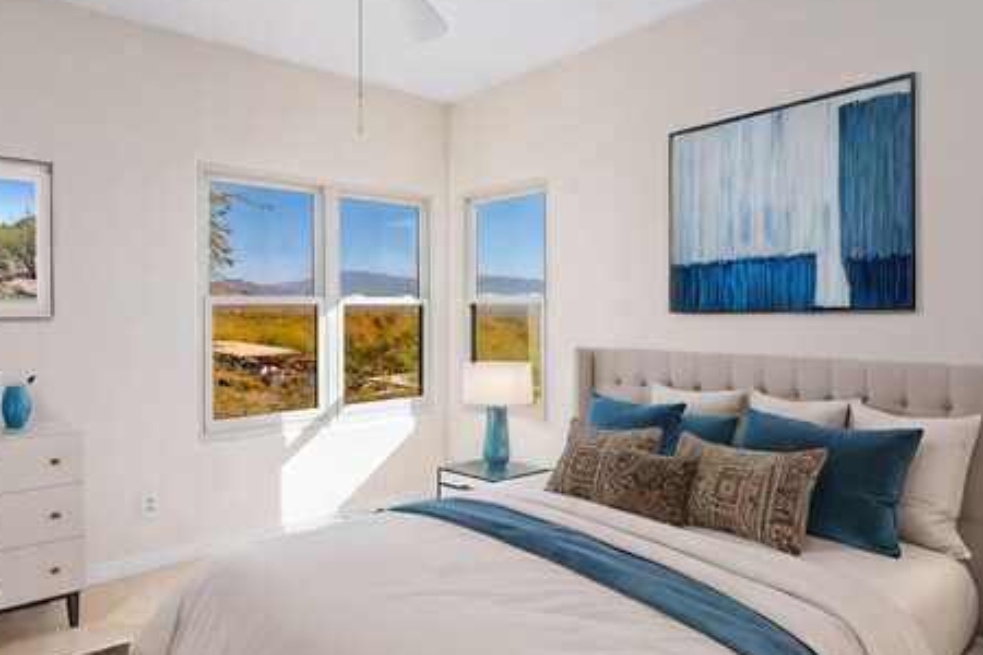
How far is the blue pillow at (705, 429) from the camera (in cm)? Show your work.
Edges: (679, 425), (737, 431)
Actual size ~ 22.6 cm
Apparent size = sqrt((737 - 679)**2 + (431 - 425)**2) = 58 px
Focal length ~ 710 px
Depth = focal length * actual size / apparent size = 710 * 22.6 / 58 = 276.7 cm
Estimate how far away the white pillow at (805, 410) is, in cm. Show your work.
Edges: (747, 403), (849, 415)
Actual size ~ 38.3 cm
Apparent size = sqrt((849 - 747)**2 + (415 - 403)**2) = 103 px
Depth = focal length * actual size / apparent size = 710 * 38.3 / 103 = 264.0 cm
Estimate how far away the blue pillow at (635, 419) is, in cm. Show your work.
Edges: (586, 418), (680, 429)
Actual size ~ 39.0 cm
Apparent size = sqrt((680 - 586)**2 + (429 - 418)**2) = 95 px
Depth = focal length * actual size / apparent size = 710 * 39.0 / 95 = 291.5 cm
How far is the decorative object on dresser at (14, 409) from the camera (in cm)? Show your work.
Edges: (16, 383), (16, 430)
Actual size ~ 19.4 cm
Apparent size = 430 - 383 = 47 px
Depth = focal length * actual size / apparent size = 710 * 19.4 / 47 = 293.1 cm
